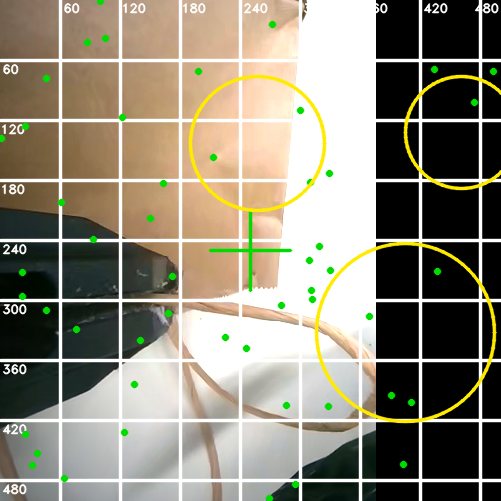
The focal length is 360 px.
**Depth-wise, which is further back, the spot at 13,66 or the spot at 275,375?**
the spot at 275,375

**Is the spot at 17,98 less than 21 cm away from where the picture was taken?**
yes

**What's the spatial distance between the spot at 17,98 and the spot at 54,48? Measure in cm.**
1.6 cm

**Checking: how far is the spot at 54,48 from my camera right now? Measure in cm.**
9.1 cm

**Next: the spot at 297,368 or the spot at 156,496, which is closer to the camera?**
the spot at 156,496

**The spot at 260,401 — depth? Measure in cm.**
18.2 cm

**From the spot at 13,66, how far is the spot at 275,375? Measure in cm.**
17.8 cm

